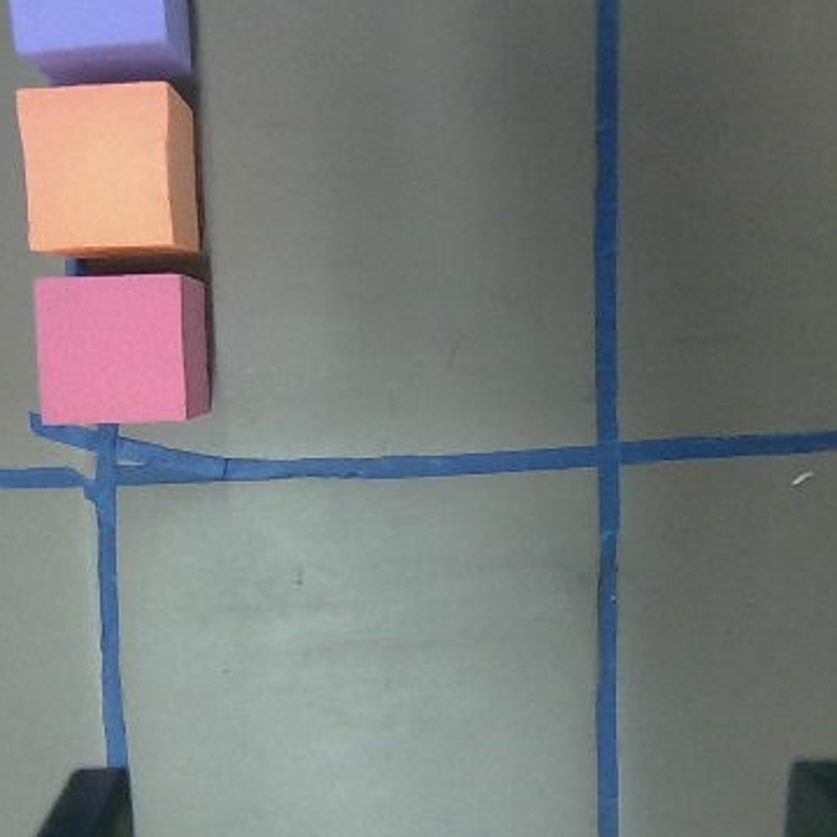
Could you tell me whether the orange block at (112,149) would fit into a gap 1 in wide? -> no
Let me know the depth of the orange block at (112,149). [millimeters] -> about 426 mm
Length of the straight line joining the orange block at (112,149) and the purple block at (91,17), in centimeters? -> about 4.9 cm
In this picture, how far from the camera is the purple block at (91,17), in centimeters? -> about 41.4 cm
